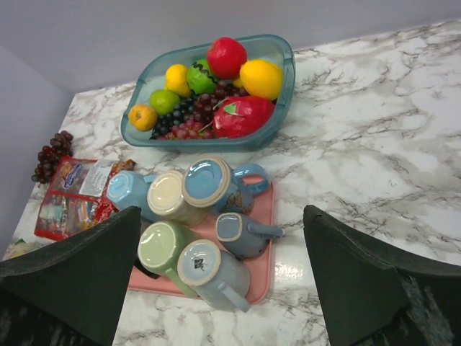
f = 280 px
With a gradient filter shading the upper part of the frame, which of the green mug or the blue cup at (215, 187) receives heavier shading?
the blue cup
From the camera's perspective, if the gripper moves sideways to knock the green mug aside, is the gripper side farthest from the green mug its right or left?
right
